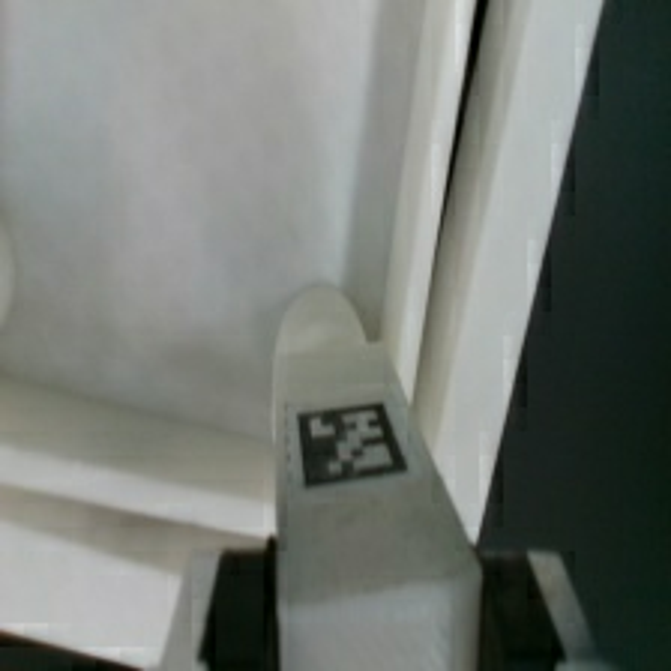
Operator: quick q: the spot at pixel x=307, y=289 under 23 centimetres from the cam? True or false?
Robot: true
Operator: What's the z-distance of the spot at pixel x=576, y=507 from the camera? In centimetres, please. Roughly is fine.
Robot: Around 19 centimetres.
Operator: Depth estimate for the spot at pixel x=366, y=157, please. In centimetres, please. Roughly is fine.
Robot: About 15 centimetres from the camera.
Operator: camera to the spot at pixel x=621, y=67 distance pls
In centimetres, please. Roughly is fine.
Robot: It's 16 centimetres away.
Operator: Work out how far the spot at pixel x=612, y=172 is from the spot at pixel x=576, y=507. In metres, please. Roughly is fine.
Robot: I'd say 0.08 metres.
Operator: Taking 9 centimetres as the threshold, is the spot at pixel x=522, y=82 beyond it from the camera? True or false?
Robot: true
